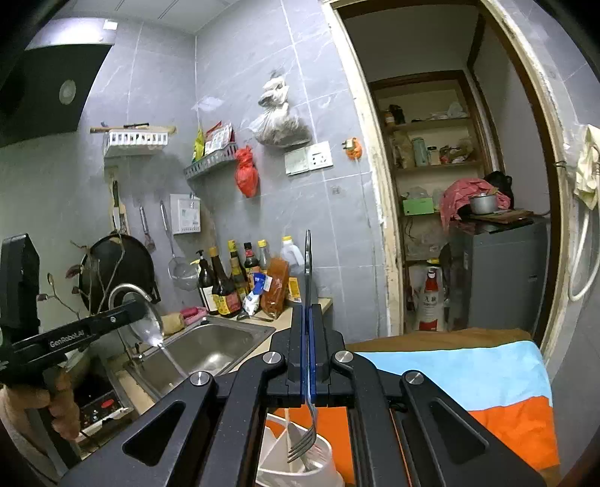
More than 30 centimeters between the camera and the point at (124, 187)? Write 1 for yes and 0 for no. -> 1
More than 80 centimeters between the camera and the point at (434, 137)? Write 1 for yes and 0 for no. -> 1
More than 40 centimeters between the camera and the point at (338, 87)? Write 1 for yes and 0 for no. -> 1
More than 70 centimeters between the camera and the point at (388, 349)? Write 1 for yes and 0 for no. -> 0
More than 40 centimeters between the camera and the point at (172, 286)? Write 1 for yes and 0 for no. -> 1
More than 200 centimeters between the camera and the point at (210, 330)? Write 1 for yes and 0 for no. -> 0
Distance between the point at (388, 349) and the point at (172, 286) please
Use centimetres. -> 80.2 centimeters
